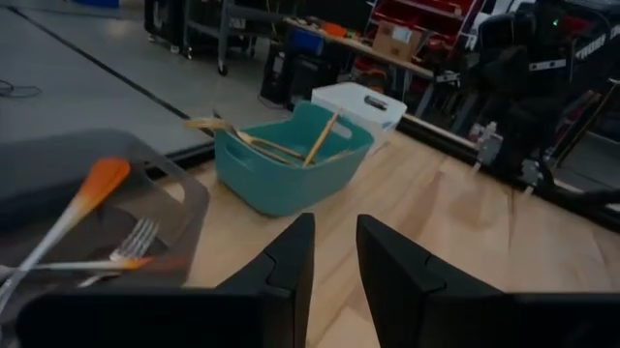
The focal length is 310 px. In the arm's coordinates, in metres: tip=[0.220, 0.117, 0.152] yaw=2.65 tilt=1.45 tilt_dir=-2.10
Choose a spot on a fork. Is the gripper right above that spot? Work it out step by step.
Fork: at (132, 249)
Where the gripper would land: below the image
Error right in the image: about -0.128 m
Error up in the image: about 0.119 m
Image right, in the arm's axes = (cos(yaw), sin(yaw)) = (cos(2.65), sin(2.65)) = (-0.882, 0.472)
Image up, in the arm's axes = (-sin(yaw), cos(yaw)) = (-0.472, -0.882)
Move = error right * image right + error up * image up = -0.128 * (-0.882, 0.472) + 0.119 * (-0.472, -0.882) = (0.057, -0.165) m
New position = tip + move = (0.220, 0.117) + (0.057, -0.165) = (0.277, -0.048) m
Distance to move = sqrt(0.057^2 + (-0.165)^2) = 0.175 m
Lined up (within 0.02 m)? 0.175 >= 0.02, so no
